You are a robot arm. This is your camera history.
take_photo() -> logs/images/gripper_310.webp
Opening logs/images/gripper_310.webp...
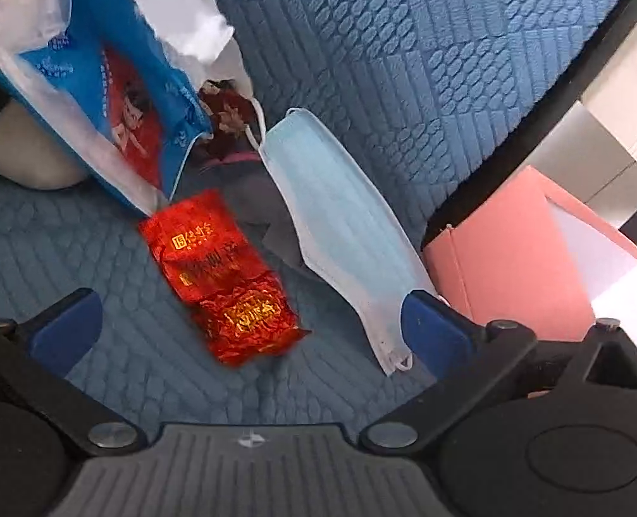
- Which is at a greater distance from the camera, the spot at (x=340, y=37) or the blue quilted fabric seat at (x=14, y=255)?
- The spot at (x=340, y=37)
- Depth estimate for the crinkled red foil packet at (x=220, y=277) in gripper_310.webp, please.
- 25.9 centimetres
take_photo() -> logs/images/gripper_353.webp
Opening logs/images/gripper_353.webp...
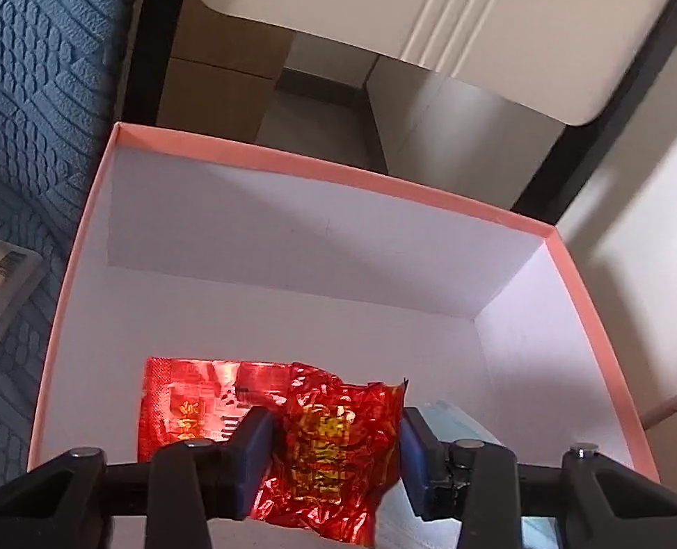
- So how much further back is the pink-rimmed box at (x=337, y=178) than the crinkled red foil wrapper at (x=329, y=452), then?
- 16.7 centimetres
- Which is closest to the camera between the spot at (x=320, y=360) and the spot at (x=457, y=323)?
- The spot at (x=320, y=360)
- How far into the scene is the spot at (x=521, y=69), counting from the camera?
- 31.0 centimetres
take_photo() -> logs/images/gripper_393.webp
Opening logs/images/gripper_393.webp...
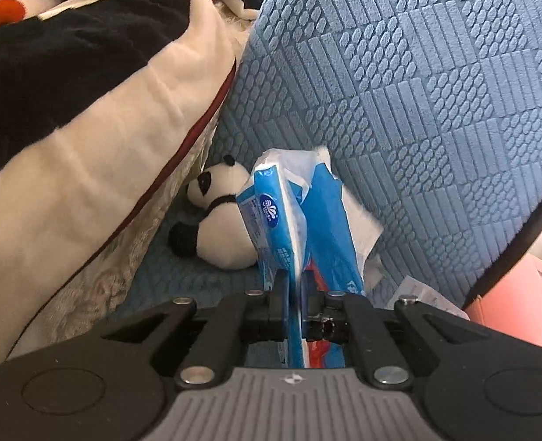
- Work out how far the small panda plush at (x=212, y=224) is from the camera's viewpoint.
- 27.9 centimetres
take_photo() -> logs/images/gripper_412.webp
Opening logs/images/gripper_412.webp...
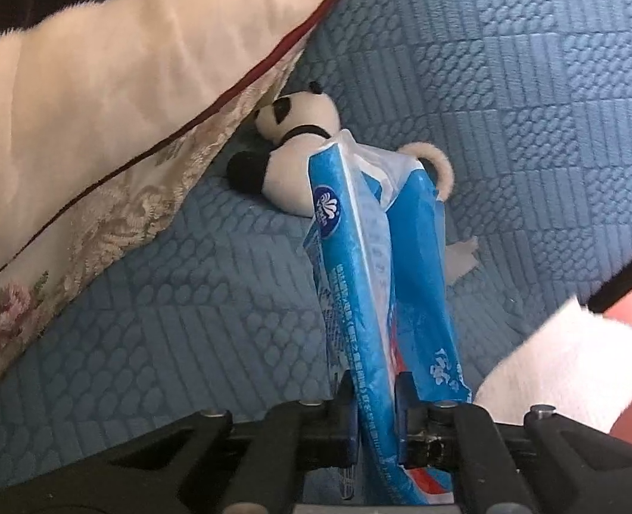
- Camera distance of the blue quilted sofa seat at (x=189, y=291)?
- 24.7 centimetres
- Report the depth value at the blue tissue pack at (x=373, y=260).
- 13.1 centimetres
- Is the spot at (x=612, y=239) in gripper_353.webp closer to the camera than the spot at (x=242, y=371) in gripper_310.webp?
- Nope
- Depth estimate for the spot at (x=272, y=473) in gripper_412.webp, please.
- 7.1 centimetres
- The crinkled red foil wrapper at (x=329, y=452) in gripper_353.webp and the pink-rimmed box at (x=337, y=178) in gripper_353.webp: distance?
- 19.9 centimetres
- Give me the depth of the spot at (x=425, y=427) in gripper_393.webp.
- 4.4 centimetres
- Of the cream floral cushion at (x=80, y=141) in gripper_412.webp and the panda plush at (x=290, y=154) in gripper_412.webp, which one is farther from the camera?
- The panda plush
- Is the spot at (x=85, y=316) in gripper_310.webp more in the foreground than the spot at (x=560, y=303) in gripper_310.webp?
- Yep
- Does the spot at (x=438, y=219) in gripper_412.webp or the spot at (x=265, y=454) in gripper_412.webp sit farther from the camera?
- The spot at (x=438, y=219) in gripper_412.webp
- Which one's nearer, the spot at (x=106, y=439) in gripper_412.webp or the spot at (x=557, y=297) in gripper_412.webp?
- The spot at (x=106, y=439) in gripper_412.webp
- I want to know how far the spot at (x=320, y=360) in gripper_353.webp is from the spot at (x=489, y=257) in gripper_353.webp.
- 14.4 centimetres
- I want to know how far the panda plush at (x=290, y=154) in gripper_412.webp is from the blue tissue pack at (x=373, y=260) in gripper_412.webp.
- 19.2 centimetres
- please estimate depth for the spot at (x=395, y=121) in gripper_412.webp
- 36.1 centimetres
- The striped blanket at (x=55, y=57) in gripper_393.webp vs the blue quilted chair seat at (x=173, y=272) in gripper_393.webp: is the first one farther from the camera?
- Nope
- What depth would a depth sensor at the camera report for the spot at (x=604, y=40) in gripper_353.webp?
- 29.7 centimetres
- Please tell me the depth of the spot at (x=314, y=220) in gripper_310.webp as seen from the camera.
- 28.6 centimetres
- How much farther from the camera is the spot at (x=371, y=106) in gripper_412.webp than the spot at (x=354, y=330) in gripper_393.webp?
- 27.3 centimetres
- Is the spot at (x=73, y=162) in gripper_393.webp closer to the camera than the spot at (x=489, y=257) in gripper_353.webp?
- Yep
